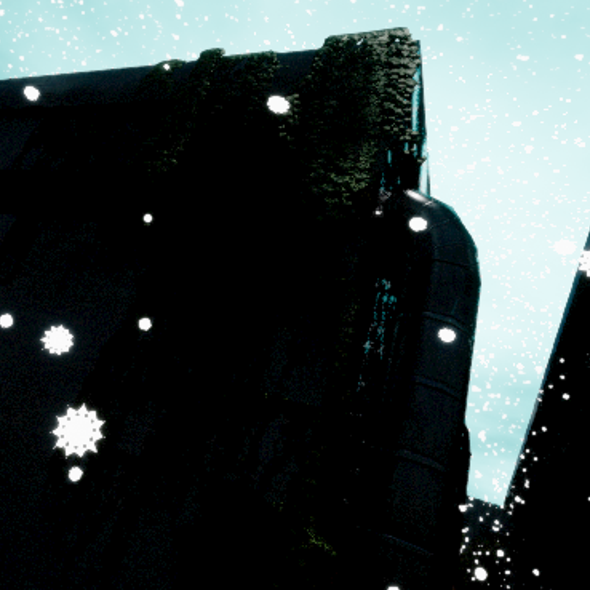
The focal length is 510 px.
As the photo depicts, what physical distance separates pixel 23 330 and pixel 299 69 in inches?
218

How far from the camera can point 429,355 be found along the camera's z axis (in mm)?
6298

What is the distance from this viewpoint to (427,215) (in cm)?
725

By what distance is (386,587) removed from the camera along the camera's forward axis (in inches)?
208

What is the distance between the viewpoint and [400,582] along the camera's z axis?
5.30m

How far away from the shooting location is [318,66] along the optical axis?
24.2 ft

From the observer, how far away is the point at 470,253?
7051mm

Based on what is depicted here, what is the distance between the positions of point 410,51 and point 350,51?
834mm

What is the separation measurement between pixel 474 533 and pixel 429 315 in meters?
58.8

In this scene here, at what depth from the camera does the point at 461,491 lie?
13.4 meters

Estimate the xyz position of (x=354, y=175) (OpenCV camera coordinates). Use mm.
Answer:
(674, -1412, 6011)

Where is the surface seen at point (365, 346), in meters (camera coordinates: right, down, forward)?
(0.94, 0.68, 7.47)

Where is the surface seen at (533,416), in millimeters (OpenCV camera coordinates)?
(12238, 6161, 29899)

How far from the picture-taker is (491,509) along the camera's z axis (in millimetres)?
58945

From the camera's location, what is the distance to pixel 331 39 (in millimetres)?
7581

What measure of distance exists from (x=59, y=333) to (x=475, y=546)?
193 ft
